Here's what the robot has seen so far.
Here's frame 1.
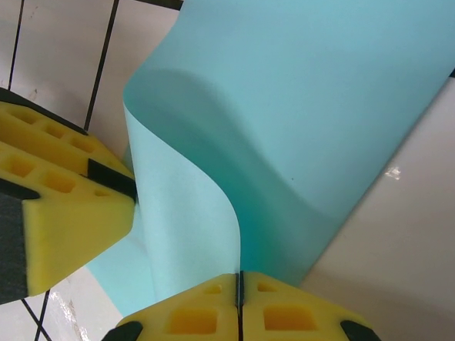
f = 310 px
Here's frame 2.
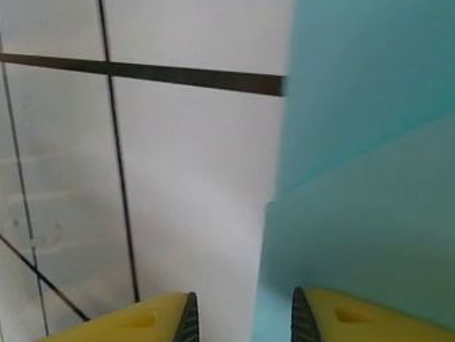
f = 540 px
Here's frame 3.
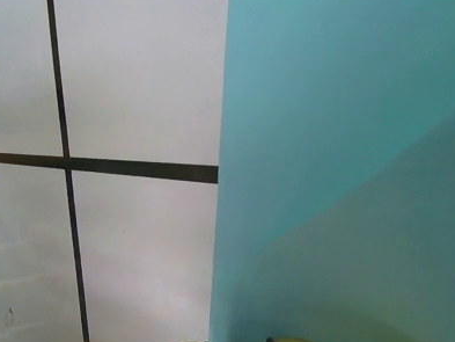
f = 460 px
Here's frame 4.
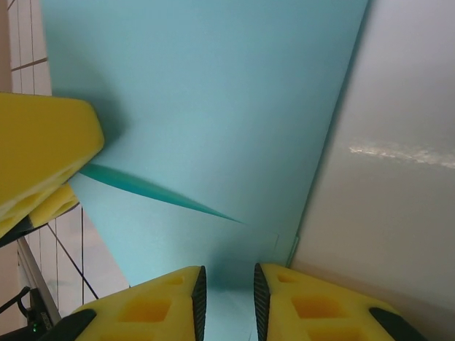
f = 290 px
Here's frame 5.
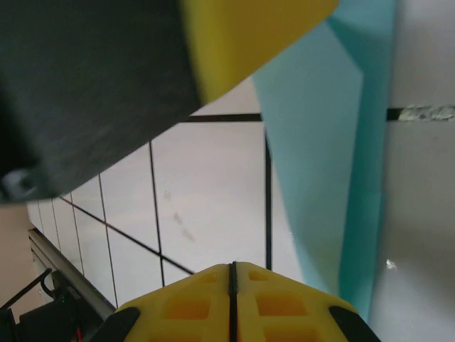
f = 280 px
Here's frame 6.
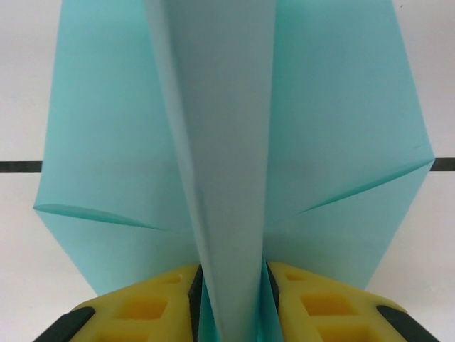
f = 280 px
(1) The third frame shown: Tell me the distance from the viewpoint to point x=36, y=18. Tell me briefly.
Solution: Somewhere near 0.144 m.
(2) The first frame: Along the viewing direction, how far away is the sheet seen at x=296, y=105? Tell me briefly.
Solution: Somewhere near 0.094 m.
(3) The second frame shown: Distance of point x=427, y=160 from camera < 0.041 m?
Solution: No.
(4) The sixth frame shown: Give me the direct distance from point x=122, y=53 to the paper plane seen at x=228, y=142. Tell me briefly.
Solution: Somewhere around 0.042 m.
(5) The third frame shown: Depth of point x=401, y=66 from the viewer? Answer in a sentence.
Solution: It's roughly 0.071 m from the lens.
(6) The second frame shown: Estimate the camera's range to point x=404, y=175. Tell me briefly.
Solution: Somewhere near 0.079 m.
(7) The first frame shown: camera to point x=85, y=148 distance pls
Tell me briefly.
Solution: Looks like 0.133 m.
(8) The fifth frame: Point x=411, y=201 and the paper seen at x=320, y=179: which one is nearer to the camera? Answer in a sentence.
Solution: That's point x=411, y=201.
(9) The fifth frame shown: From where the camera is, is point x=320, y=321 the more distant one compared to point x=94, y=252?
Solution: No.
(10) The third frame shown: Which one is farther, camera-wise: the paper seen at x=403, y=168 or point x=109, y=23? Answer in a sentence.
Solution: Point x=109, y=23 sits farther back.
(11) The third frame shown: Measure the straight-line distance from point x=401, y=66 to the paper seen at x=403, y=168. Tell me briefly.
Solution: Just about 0.016 m.
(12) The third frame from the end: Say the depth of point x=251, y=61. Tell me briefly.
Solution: 0.079 m from the camera.
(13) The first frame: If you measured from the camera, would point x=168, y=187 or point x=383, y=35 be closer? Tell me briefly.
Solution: point x=383, y=35
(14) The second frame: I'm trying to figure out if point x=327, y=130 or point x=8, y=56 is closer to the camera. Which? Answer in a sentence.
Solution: Point x=327, y=130 is closest.
